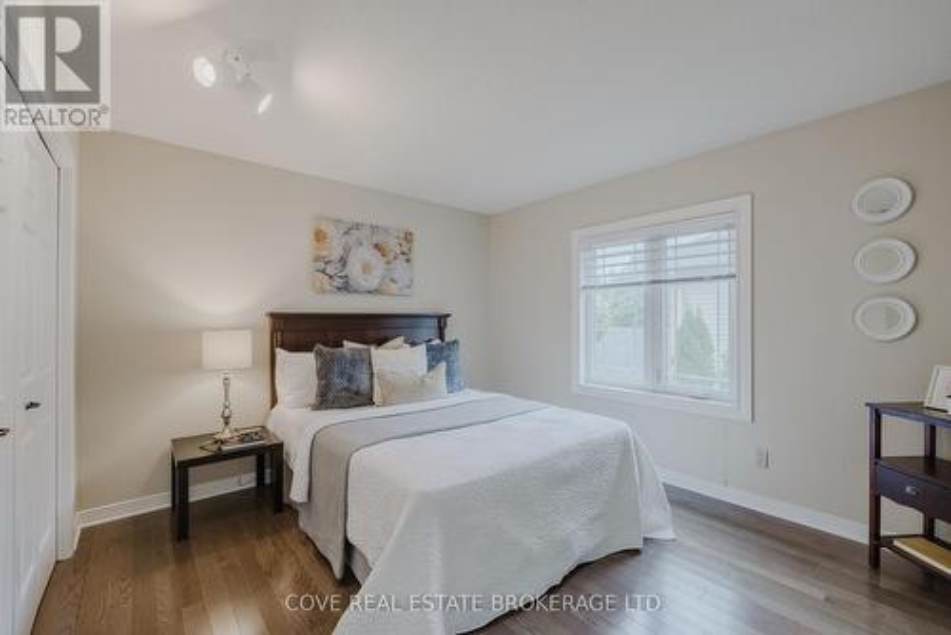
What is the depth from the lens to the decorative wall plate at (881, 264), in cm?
229.5
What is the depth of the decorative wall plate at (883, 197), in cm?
230.3
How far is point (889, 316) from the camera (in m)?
2.289
